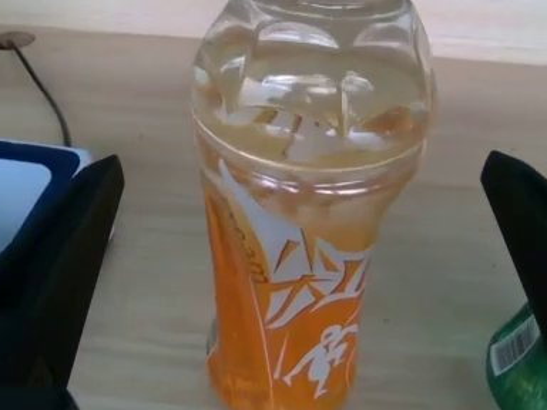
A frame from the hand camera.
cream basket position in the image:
not in view
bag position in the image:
no bag visible
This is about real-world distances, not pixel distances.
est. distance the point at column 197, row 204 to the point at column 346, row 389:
18cm
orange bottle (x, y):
column 308, row 217
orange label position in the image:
column 288, row 330
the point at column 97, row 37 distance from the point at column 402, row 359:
47cm
